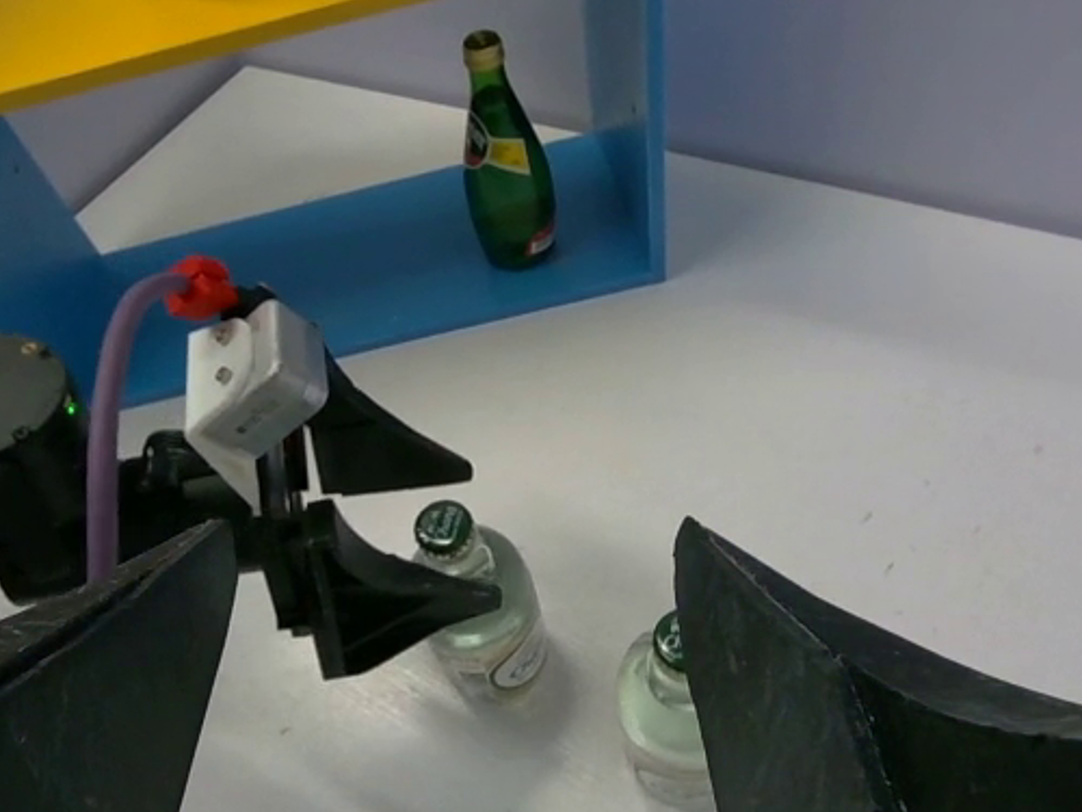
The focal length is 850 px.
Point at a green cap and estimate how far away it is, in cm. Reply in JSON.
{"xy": [446, 522], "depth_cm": 38.7}
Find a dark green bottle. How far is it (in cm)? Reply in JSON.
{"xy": [509, 180], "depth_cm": 63.1}
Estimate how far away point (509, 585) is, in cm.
42.1
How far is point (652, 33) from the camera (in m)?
0.52
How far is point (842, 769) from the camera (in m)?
0.08
